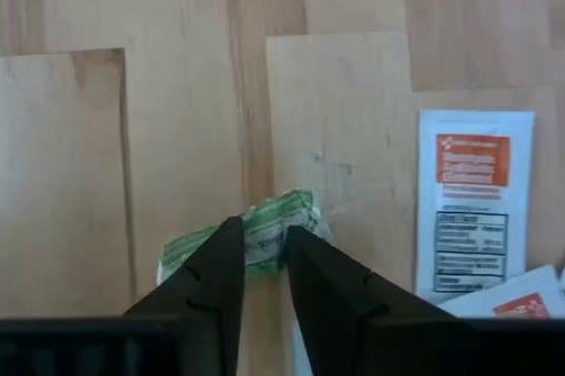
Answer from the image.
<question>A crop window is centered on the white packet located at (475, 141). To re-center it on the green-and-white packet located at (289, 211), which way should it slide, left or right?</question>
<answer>left</answer>
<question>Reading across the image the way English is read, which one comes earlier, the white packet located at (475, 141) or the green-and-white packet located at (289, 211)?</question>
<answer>the green-and-white packet</answer>
